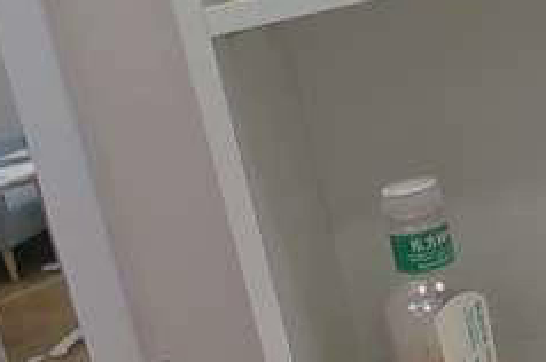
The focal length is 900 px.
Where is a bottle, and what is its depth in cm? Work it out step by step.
Pixel: (439, 321)
Edges: (391, 332), (485, 311)
Apparent span = √((485 − 391)² + (332 − 311)²) = 96 px
Physical span ≈ 6.2 cm
Depth = focal length × physical span ÷ apparent span = 900 × 6.2 ÷ 96 = 58.1 cm
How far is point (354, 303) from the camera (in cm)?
81.5
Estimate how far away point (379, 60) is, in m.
0.769
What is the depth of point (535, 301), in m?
0.797
